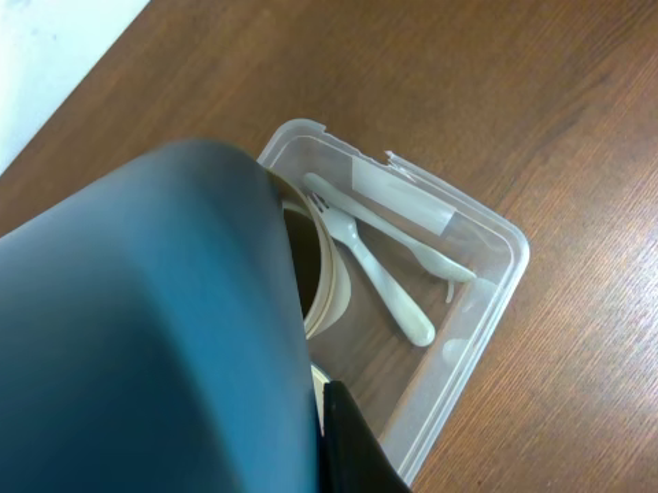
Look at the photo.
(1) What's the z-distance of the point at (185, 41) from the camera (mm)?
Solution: Its depth is about 448mm.
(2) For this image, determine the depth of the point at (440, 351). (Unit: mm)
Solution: It's 362mm away.
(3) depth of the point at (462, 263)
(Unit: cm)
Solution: It's about 36.5cm away.
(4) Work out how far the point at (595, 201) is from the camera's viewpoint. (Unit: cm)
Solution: I'd estimate 37.2cm.
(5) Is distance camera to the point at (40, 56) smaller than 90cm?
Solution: yes
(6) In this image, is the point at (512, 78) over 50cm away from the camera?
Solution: no
